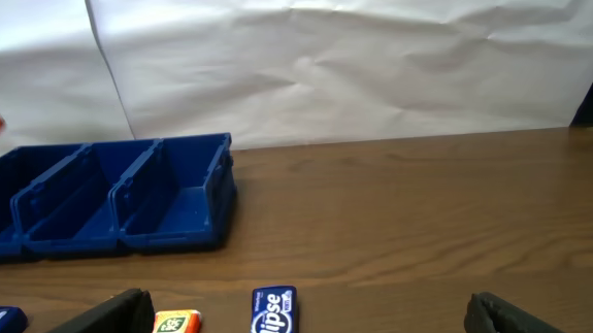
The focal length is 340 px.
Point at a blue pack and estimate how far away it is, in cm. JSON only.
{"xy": [274, 324], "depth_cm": 26.4}
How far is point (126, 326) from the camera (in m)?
0.08
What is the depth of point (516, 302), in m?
0.30
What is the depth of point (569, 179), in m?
0.47
